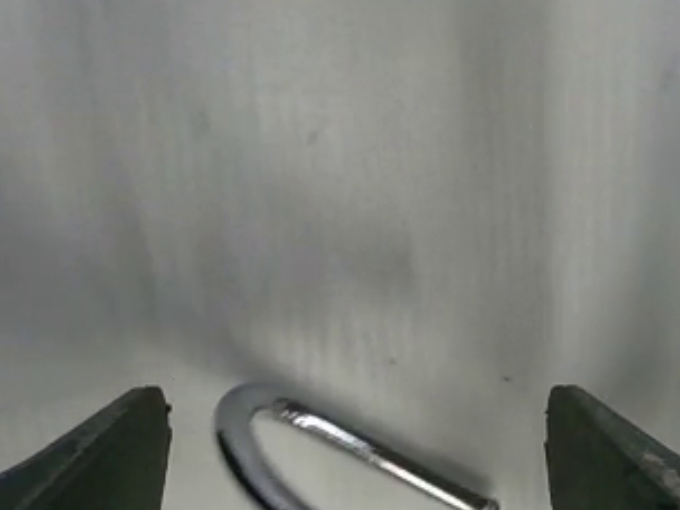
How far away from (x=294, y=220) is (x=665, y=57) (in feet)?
0.278

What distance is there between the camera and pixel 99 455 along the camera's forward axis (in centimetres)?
11.1

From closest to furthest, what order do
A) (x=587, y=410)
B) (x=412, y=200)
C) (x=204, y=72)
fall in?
1. (x=587, y=410)
2. (x=204, y=72)
3. (x=412, y=200)

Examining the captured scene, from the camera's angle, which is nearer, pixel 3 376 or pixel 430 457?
pixel 3 376

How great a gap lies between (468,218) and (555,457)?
0.055m

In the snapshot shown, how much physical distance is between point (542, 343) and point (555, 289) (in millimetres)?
12

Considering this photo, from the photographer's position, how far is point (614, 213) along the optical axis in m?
0.186

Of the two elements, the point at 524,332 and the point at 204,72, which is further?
the point at 524,332

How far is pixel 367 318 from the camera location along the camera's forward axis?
0.171 m

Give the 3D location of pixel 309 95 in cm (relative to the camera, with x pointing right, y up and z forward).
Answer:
(-0.5, 2.8, 15.4)

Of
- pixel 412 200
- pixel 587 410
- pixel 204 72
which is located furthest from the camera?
pixel 412 200

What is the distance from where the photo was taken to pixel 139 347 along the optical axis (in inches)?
6.15

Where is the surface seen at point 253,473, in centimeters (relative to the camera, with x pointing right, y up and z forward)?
(-1.7, -4.3, 17.2)

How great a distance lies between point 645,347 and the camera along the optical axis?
0.200 meters

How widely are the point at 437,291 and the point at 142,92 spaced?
69mm

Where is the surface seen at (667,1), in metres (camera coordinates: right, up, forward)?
(0.066, 0.051, 0.175)

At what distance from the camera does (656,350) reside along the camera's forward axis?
7.95 inches

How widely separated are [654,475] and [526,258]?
0.086 metres

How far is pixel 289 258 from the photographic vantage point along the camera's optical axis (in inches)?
6.36

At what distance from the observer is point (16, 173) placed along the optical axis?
0.461 feet

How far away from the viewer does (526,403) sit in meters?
0.193

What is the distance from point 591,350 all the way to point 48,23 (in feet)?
0.428

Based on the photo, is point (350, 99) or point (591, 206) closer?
point (350, 99)
